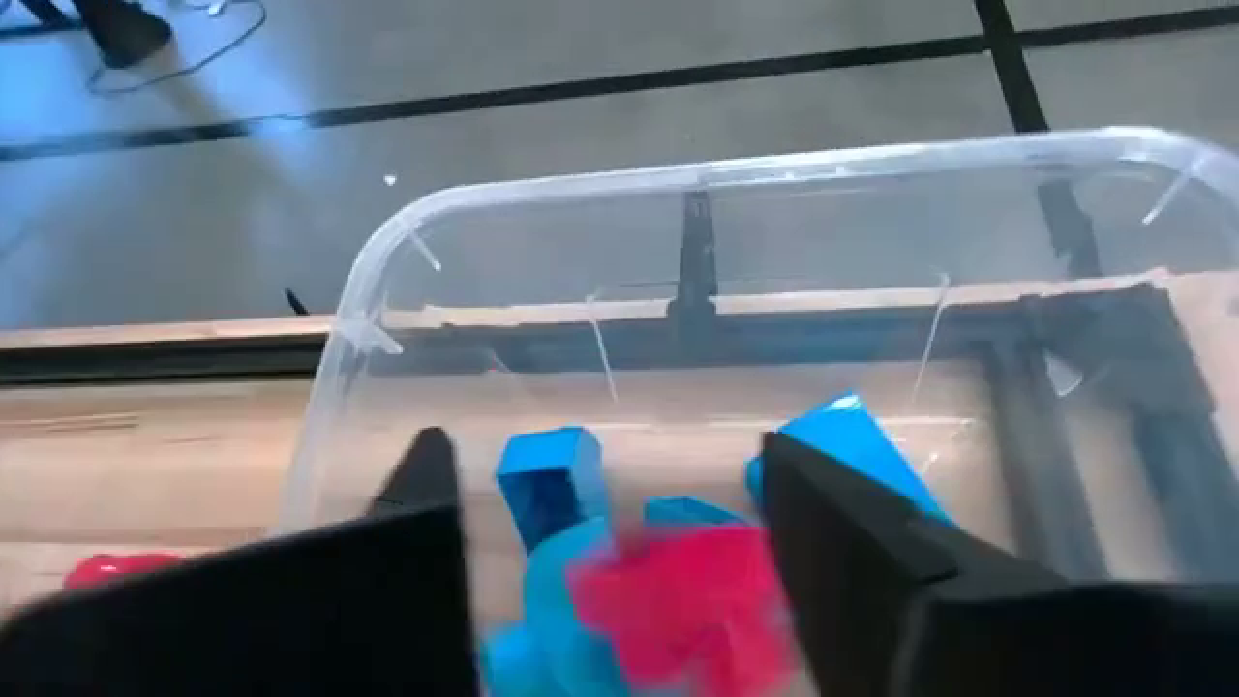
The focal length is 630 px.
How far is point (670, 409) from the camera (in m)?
0.319
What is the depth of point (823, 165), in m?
0.189
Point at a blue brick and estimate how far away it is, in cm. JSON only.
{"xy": [548, 475], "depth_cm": 24.5}
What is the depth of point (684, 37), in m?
1.806
